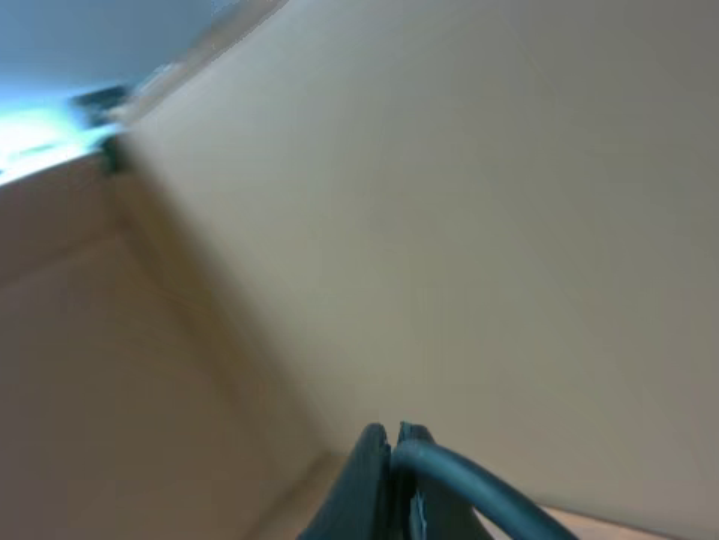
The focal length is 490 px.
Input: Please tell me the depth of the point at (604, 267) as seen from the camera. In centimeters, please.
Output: 45.6 cm
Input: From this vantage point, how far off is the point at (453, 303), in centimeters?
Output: 60.4 cm
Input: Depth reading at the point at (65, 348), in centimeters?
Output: 77.4 cm
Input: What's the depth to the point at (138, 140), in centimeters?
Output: 87.5 cm
